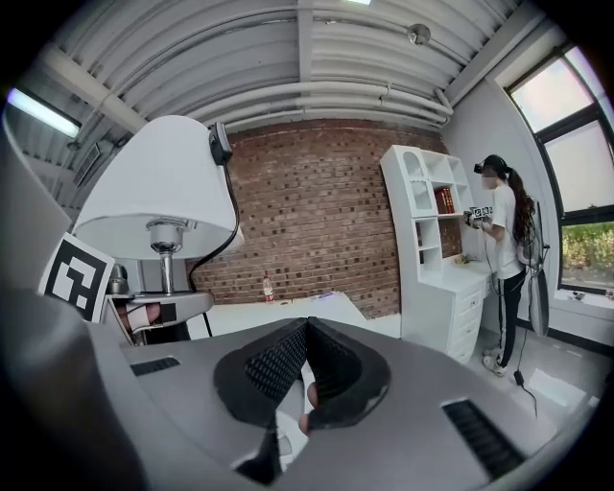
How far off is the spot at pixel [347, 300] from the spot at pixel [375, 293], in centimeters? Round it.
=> 51 cm.
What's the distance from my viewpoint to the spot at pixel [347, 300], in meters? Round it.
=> 0.94 m.
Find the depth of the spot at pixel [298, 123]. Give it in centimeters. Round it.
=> 130 cm.
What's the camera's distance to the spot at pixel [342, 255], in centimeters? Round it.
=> 128 cm.
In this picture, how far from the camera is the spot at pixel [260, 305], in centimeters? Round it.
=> 107 cm.
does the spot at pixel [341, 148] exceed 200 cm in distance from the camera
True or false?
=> False.
